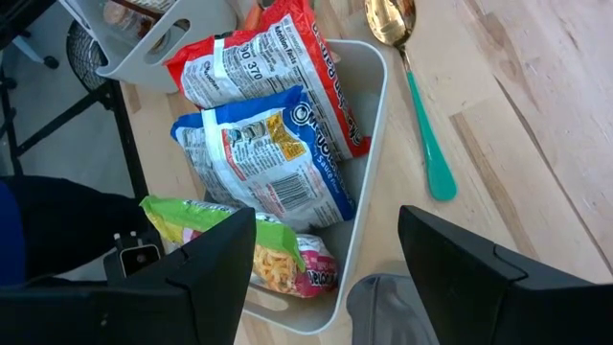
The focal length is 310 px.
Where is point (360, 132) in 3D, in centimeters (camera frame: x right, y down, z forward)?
(4.8, -3.2, 27.2)

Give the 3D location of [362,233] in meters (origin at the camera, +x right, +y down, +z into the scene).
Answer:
(0.049, 0.053, 0.265)

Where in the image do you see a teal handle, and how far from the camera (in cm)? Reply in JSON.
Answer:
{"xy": [420, 125], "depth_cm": 26.0}

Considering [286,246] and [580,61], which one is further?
[580,61]

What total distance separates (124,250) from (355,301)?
22.6 cm

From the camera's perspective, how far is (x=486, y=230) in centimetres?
23.9

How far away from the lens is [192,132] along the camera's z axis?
216mm

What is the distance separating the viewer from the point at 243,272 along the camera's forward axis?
3.55 inches

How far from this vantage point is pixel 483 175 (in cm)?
24.3

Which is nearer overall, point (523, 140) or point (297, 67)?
point (297, 67)

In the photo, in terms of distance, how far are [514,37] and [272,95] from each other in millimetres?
198

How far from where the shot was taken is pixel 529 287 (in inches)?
2.31

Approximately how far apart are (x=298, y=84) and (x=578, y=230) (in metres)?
0.22

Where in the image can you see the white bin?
(372, 114)

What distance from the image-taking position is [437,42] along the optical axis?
0.26m

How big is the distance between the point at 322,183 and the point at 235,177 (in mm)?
62

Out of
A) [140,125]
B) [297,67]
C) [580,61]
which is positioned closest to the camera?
[297,67]

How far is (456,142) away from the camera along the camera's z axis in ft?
0.83

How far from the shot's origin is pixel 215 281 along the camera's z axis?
2.77 inches
